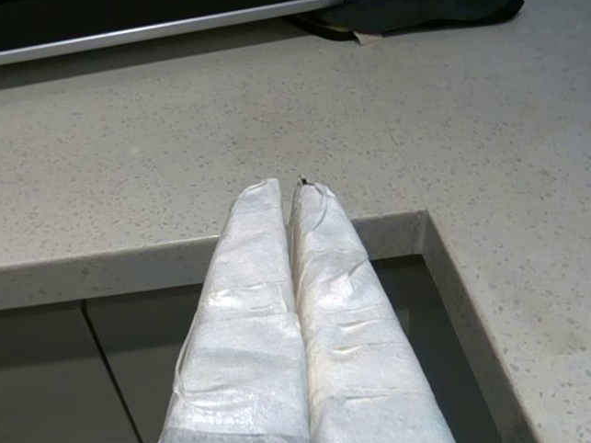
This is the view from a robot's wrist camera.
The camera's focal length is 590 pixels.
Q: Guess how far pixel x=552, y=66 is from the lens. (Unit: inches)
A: around 18.1in
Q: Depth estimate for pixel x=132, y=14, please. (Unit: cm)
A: around 45.2cm
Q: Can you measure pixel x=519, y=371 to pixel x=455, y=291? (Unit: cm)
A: around 5.4cm
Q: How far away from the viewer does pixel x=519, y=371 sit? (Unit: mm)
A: around 277mm
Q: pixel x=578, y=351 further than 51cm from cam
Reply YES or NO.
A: NO
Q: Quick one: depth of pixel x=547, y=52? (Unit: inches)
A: around 18.7in
